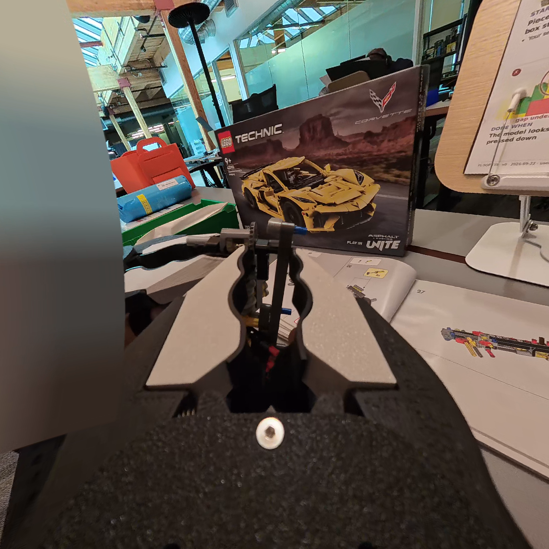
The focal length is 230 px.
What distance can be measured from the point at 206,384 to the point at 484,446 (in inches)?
9.85

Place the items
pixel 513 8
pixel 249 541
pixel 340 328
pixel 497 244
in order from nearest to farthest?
pixel 249 541, pixel 340 328, pixel 513 8, pixel 497 244

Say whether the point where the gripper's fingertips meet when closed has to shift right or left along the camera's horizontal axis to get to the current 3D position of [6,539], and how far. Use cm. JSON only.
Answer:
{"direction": "left", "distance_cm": 22.6}

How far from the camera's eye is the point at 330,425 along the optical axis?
51 mm

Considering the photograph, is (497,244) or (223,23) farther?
(223,23)

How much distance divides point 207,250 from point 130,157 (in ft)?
4.494

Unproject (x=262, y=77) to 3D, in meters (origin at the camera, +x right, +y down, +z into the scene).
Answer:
(-0.253, -4.111, 4.802)

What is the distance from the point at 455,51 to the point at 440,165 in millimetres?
3809

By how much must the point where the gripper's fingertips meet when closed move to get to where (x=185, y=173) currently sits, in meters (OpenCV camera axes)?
(-0.539, -0.593, 1.238)

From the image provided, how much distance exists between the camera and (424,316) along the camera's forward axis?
0.966ft

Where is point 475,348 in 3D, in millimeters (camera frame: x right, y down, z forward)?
(215, 79, 247)

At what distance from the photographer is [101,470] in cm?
4.4

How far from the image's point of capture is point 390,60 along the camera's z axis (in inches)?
72.69

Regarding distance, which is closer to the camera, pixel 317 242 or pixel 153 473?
pixel 153 473

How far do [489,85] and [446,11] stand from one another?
4.473 m

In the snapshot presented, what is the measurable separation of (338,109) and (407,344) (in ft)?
1.251

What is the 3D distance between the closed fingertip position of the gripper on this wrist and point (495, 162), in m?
0.310

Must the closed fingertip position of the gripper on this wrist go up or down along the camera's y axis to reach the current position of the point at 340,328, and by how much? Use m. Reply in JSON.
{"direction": "down", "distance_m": 0.034}

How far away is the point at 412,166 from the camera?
0.331 m

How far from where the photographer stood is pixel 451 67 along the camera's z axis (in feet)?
9.073

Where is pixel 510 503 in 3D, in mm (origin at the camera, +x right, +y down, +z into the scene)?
(163, 159, 159)

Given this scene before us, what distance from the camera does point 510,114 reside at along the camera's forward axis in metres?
0.259

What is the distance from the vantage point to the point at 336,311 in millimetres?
87

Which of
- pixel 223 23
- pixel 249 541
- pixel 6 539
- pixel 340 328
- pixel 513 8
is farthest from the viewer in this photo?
pixel 223 23

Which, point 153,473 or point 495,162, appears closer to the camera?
point 153,473

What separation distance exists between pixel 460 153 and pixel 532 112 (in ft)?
0.212

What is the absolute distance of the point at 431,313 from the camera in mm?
294
